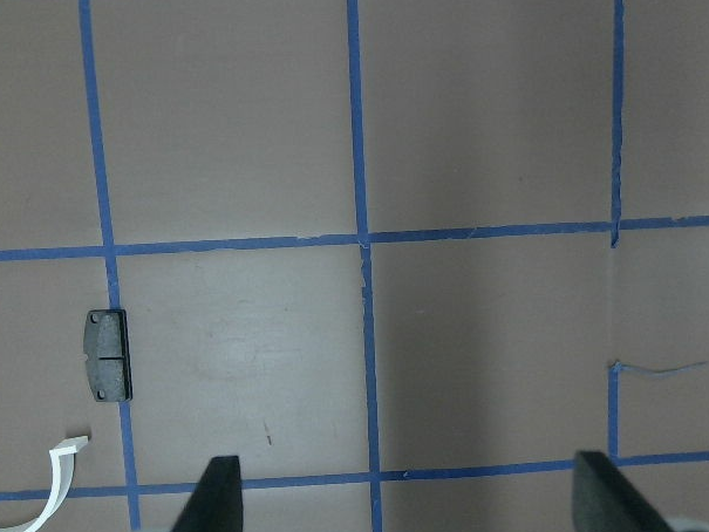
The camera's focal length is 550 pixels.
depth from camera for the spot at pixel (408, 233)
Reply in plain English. The spot at pixel (408, 233) appears at a camera distance of 0.512 metres.
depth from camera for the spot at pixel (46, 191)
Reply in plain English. The spot at pixel (46, 191) appears at a camera distance of 0.503 metres.
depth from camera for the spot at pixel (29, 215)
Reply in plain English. The spot at pixel (29, 215) appears at a camera distance of 0.507 metres.
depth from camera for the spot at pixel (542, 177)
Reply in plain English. The spot at pixel (542, 177) appears at a camera distance of 0.508 metres.
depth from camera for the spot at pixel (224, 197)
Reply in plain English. The spot at pixel (224, 197) appears at a camera distance of 0.507 metres.
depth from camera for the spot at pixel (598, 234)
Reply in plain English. The spot at pixel (598, 234) appears at a camera distance of 0.519 metres.
